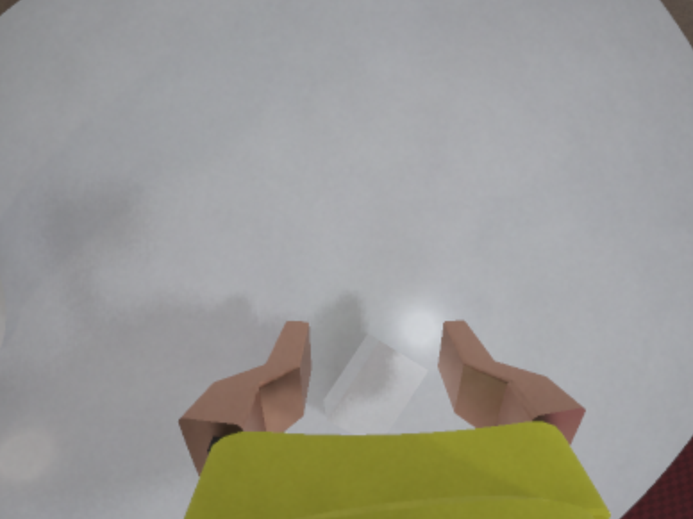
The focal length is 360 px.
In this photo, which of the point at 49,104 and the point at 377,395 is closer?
the point at 377,395

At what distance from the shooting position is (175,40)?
0.688 feet

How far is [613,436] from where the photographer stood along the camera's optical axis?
0.22 m

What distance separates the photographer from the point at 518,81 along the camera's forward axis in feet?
0.77

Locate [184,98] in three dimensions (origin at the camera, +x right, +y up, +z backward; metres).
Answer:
(-0.107, 0.106, -0.206)

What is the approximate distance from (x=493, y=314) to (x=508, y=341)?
21 millimetres

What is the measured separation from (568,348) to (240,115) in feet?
0.90

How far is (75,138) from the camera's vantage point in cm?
19.5

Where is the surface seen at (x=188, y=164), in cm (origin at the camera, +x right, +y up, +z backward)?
(-9.7, 5.8, -20.3)

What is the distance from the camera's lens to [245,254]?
0.20 m

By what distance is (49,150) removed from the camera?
19.2cm

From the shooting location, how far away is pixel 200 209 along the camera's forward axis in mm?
201

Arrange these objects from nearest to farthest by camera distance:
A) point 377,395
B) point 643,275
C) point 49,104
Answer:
1. point 377,395
2. point 49,104
3. point 643,275

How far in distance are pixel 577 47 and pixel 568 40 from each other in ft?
0.04

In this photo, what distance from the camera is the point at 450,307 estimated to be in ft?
0.69

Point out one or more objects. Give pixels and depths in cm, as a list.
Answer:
- block (372, 389): 16.8 cm

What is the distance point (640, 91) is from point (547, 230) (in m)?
0.23

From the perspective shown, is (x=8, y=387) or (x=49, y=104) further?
(x=49, y=104)
